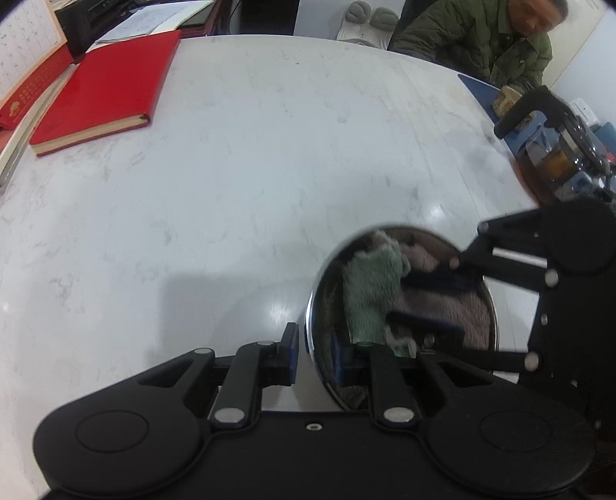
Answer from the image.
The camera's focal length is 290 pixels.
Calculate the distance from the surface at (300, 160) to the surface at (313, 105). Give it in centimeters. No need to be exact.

9 centimeters

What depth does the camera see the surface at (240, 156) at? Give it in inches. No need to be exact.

10 inches

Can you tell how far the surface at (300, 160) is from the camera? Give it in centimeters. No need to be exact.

26 centimeters

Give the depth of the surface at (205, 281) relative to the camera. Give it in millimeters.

204 millimeters

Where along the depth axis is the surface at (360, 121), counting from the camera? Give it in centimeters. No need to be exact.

30 centimeters

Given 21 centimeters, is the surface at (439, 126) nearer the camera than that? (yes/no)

no

